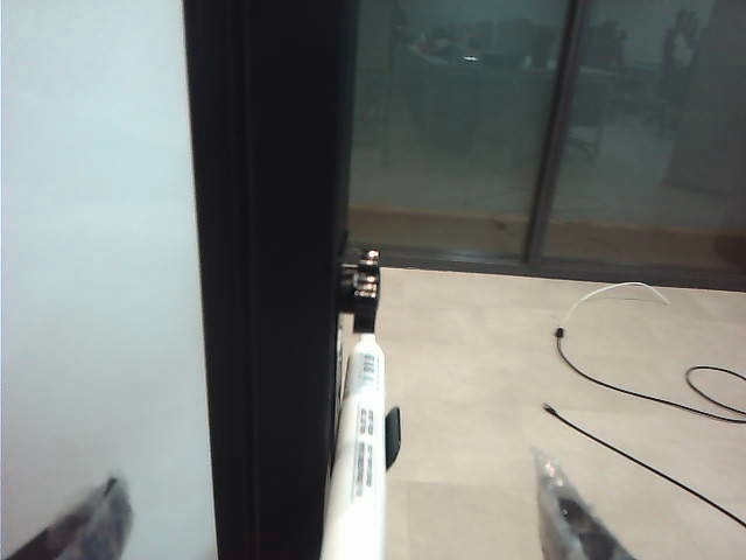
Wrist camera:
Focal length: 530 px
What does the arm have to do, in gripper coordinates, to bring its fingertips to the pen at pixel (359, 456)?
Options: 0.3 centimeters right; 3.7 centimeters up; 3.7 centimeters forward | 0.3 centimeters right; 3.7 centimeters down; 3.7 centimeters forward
0.3 centimeters right; 3.7 centimeters down; 3.7 centimeters forward
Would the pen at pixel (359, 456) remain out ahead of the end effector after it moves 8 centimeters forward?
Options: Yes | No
No
